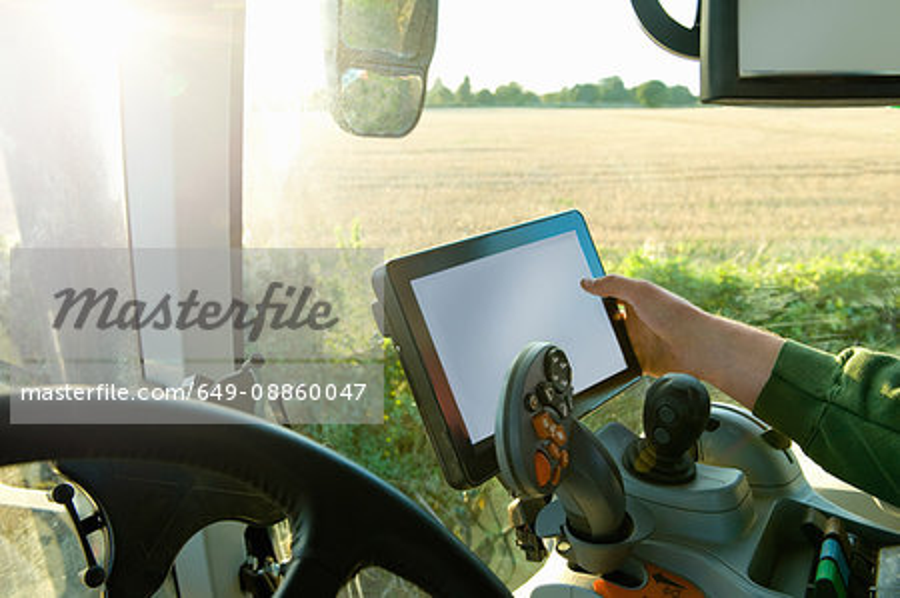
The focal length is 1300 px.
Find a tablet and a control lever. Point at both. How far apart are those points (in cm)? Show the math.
Tablet: at (493, 329), depth: about 142.4 cm
Control lever: at (563, 459), depth: about 121.7 cm
Gap across the image: about 13.1 cm
Depth gap = 142.4 - 121.7 = 20.7 cm
Distance = sqrt(gap across the image^2 + depth gap^2) = sqrt(13.1^2 + 20.7^2) = 24.5 cm
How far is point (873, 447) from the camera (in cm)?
139.4
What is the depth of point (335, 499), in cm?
100.2
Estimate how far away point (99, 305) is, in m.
1.75
